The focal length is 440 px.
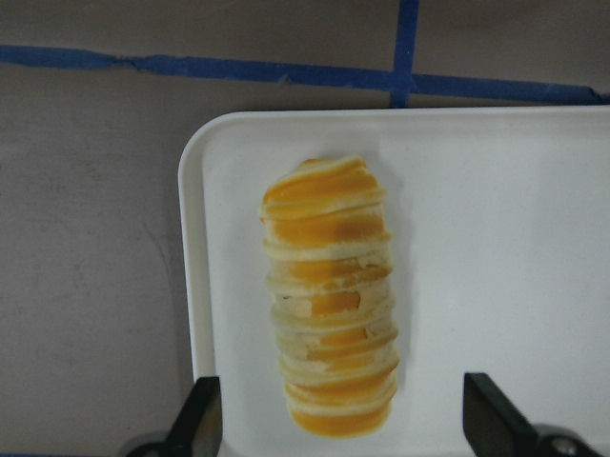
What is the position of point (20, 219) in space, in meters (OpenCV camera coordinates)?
(-0.159, -0.003, 0.241)

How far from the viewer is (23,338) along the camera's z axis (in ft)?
0.84

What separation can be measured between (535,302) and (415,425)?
10.6 cm

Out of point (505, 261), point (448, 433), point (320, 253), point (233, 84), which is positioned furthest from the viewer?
point (448, 433)

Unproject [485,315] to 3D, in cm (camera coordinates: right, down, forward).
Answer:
(10.4, 5.4, 26.2)

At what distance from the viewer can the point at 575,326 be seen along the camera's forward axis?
265 millimetres

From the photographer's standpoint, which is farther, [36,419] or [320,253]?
[36,419]

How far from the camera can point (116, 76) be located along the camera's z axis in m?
0.23

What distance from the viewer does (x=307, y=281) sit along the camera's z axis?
0.694 ft

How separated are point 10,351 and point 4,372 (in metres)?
0.01

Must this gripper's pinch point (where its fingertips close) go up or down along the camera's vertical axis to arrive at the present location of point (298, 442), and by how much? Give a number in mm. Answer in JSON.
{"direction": "down", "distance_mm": 76}

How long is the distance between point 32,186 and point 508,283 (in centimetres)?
27.2

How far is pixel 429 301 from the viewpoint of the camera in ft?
0.85

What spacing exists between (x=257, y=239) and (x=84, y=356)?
126 mm

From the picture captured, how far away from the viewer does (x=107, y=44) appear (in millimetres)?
223

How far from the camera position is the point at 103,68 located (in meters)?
0.23

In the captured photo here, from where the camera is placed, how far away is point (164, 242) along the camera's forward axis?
247 millimetres

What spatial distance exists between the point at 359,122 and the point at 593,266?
162 mm

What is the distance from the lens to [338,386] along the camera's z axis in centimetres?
22.2

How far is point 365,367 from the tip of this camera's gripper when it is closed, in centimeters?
6.6

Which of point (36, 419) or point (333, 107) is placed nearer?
point (333, 107)

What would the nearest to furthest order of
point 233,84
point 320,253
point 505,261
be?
point 320,253 → point 233,84 → point 505,261

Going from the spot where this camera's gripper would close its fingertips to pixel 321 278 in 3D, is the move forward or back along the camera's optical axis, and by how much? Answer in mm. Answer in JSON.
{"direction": "forward", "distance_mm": 51}

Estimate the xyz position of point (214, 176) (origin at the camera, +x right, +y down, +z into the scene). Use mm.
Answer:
(-52, -26, 238)

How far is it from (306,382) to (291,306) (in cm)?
4.1

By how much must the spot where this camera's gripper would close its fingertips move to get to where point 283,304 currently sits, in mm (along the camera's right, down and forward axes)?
(-25, -20, 64)
